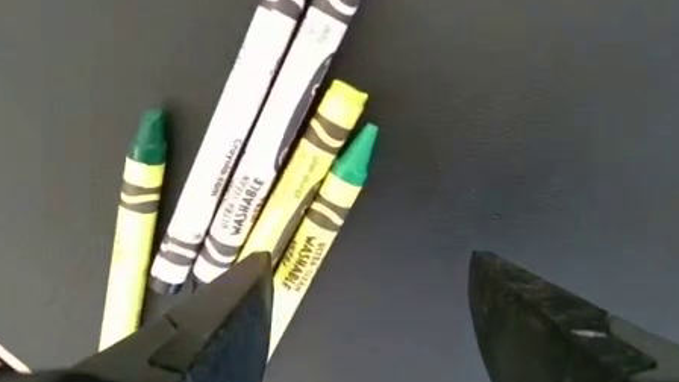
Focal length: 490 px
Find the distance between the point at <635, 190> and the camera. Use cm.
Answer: 11.5 cm.
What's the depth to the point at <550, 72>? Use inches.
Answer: I'd estimate 4.2 in.
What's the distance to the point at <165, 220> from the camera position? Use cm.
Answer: Roughly 12.0 cm.
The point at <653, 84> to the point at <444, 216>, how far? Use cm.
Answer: Somewhere around 5.3 cm.
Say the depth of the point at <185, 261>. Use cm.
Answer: It's roughly 11.7 cm from the lens.
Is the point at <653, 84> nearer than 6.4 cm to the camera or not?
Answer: no
